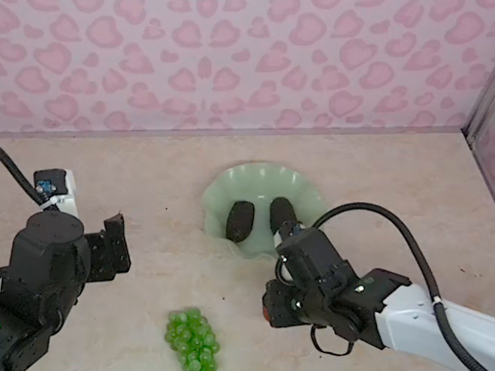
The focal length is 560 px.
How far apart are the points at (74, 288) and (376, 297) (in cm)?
33.2
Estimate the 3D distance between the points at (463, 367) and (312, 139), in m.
0.801
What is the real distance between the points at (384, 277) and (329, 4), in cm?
58.6
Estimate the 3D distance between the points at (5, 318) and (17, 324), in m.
0.013
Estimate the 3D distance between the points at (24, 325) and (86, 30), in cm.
69.5
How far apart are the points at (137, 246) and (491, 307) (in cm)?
62.9
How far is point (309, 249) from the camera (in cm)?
68.0
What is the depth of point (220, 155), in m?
1.201
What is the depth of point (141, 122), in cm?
125.0
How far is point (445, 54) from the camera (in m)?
1.116
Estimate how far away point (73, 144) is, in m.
1.227
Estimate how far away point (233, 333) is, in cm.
93.9
